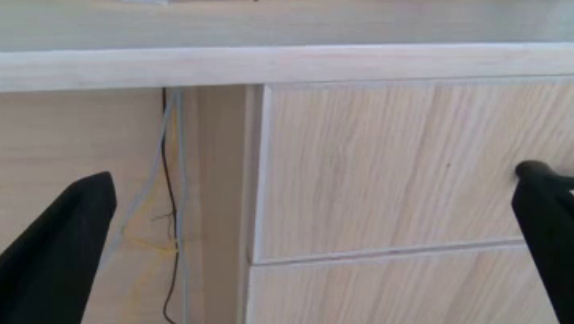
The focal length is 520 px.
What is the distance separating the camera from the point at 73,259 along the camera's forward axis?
0.104 meters

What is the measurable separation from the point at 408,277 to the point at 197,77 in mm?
230

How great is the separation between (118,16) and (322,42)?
106 mm

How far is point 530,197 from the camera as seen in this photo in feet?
0.410

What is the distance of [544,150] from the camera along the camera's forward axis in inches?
12.96

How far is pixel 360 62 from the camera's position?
26.8cm

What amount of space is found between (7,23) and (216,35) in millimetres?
104

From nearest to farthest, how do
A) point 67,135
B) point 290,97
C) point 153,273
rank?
point 290,97 < point 67,135 < point 153,273

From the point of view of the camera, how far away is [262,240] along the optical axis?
34.0 centimetres

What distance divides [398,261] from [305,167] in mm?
121

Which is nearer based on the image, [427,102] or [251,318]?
[427,102]

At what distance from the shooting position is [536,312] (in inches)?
17.84

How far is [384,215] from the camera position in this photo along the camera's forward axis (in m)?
0.343

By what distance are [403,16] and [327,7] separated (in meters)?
0.042

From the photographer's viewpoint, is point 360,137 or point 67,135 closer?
point 360,137

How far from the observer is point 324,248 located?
35.4 cm

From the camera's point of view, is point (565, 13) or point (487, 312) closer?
point (565, 13)

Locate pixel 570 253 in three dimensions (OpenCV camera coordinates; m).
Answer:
(0.058, 0.019, 0.105)

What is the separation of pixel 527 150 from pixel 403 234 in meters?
0.096

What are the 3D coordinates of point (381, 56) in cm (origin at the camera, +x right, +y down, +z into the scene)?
(4.8, -5.3, 26.9)

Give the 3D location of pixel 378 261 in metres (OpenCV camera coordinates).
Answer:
(0.067, 0.073, 0.372)

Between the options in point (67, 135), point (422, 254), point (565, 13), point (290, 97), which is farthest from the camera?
point (67, 135)

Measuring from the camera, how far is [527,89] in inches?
11.73
